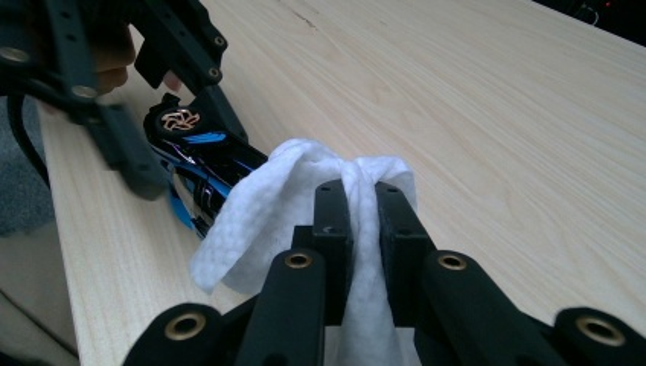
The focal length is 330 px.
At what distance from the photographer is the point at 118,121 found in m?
0.131

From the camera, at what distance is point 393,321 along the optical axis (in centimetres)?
7.8

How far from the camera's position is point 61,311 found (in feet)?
0.829

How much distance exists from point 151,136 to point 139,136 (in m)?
0.015

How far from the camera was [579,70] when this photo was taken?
0.344 m

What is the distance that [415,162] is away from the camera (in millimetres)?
235

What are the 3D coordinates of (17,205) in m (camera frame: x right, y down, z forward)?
(-0.881, 0.065, 0.950)

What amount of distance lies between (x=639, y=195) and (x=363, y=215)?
9.81 inches

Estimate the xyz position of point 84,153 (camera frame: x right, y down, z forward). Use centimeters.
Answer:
(-15.9, -2.0, 22.0)

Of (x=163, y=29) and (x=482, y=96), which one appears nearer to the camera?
(x=163, y=29)

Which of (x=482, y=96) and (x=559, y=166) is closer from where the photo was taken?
(x=559, y=166)

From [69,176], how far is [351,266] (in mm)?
209

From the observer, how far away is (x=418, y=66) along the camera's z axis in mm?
326

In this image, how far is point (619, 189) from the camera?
23.0cm

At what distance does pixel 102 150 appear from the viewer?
13.3cm

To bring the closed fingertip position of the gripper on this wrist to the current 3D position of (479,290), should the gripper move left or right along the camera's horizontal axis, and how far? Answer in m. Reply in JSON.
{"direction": "right", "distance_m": 0.019}

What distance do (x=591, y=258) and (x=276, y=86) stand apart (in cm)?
25.4

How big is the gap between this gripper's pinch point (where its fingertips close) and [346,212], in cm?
3.0

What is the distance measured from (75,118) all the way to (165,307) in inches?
3.63

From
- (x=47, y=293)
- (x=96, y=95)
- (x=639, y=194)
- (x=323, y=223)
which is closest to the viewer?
(x=323, y=223)

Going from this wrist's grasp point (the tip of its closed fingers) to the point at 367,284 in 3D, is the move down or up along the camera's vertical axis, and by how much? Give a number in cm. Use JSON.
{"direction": "down", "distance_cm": 1.8}

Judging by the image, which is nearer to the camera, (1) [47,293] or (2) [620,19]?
(1) [47,293]

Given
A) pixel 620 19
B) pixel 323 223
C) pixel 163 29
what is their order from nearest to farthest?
pixel 323 223
pixel 163 29
pixel 620 19

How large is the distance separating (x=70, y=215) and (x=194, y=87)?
10.3 centimetres

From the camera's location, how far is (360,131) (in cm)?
25.3

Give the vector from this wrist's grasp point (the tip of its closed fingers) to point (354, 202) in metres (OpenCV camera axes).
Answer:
(0.000, -0.001, -0.020)

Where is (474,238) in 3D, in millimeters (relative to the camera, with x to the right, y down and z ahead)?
(90, 33, 195)
